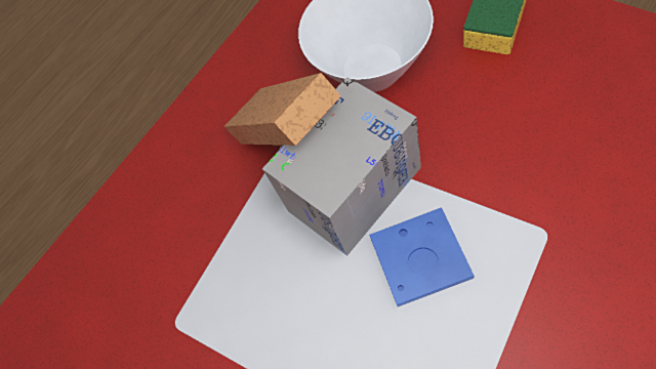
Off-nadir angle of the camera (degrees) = 29
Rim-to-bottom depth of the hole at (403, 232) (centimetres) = 0.6
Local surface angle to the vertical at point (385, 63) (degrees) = 90
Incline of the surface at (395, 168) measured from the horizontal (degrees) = 90
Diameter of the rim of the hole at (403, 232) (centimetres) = 0.9
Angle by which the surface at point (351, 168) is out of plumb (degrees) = 90
